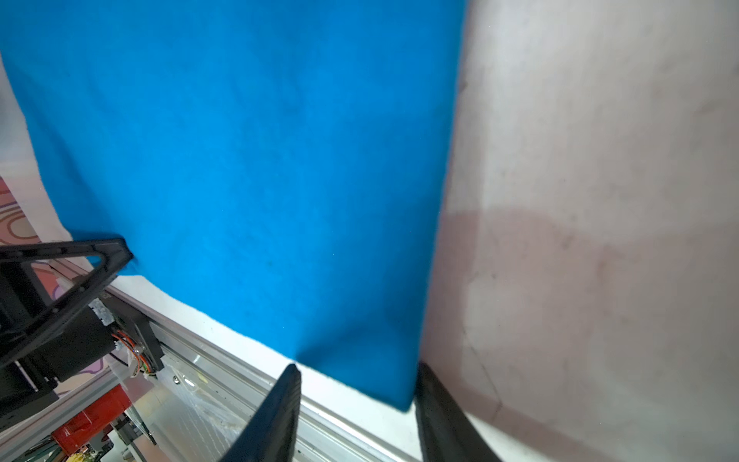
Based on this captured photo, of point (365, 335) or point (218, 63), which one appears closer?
point (218, 63)

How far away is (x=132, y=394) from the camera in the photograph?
532 mm

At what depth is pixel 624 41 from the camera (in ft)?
0.137

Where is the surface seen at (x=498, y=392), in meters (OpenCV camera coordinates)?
(0.045, 0.047, 0.080)

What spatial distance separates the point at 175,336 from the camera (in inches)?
9.36

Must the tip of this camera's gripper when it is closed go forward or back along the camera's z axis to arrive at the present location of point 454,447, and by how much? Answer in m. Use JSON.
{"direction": "back", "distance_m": 0.035}

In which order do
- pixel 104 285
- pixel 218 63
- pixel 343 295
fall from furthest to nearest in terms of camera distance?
pixel 104 285, pixel 343 295, pixel 218 63

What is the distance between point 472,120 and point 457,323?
0.054 metres

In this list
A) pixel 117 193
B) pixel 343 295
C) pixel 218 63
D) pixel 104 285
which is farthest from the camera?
pixel 104 285

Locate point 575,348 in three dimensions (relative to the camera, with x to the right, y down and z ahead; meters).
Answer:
(0.055, 0.027, 0.064)

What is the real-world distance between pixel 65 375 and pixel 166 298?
0.187 meters

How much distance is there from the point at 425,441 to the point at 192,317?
0.591 feet

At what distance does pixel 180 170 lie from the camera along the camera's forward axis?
0.091 meters

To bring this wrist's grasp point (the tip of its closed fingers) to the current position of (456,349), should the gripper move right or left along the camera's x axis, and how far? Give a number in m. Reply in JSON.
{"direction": "right", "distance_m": 0.033}

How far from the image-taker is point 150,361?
282 millimetres

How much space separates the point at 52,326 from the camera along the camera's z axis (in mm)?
156

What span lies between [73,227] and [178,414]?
301 millimetres

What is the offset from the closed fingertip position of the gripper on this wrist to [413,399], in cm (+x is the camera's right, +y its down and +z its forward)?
(2.3, 0.9, 0.3)

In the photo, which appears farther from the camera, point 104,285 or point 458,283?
point 104,285

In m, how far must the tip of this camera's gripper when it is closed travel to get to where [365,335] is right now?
0.016

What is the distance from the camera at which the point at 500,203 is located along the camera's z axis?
60 mm

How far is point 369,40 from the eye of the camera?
2.05 inches

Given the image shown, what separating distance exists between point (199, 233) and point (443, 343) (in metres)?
0.098

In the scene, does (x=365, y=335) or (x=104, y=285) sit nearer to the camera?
(x=365, y=335)

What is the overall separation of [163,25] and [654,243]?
4.93 inches

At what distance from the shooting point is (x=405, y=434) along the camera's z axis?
113 mm

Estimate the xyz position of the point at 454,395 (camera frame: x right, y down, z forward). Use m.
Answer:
(0.035, 0.054, 0.090)
